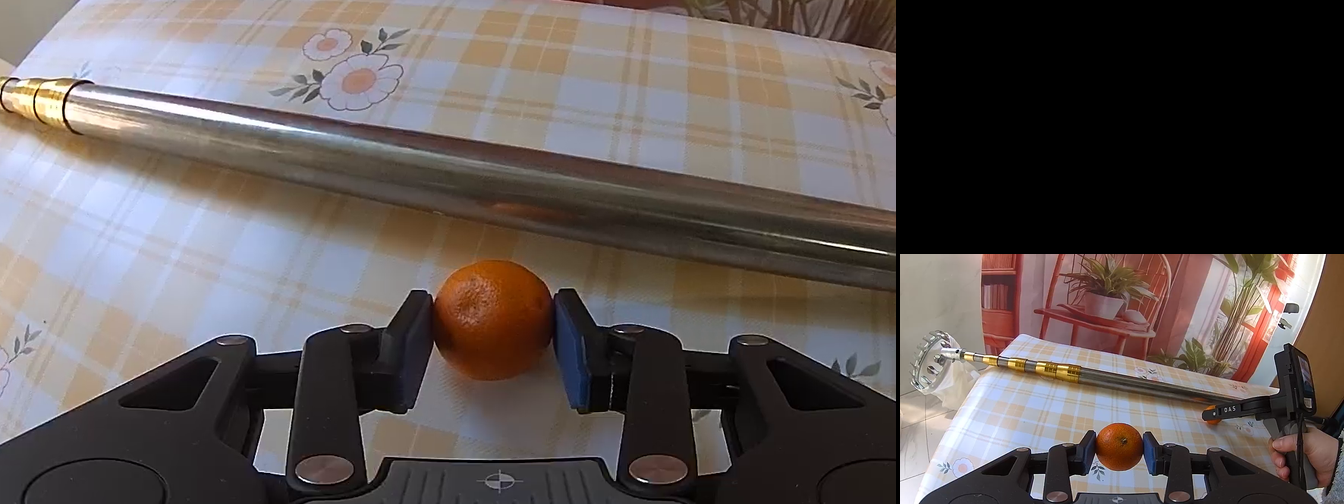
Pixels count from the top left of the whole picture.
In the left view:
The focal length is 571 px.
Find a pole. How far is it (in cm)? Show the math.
Location: (520, 188)
Opposite edges: (527, 229), (540, 151)
Size in pixels = √((540 − 527)² + (229 − 151)²) = 79 px
Physical size ≈ 2.6 cm
Depth = focal length × physical size / size in pixels = 571 × 2.6 / 79 = 18.8 cm
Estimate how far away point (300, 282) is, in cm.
19.3
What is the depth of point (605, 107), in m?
0.236
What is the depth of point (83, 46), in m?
0.325
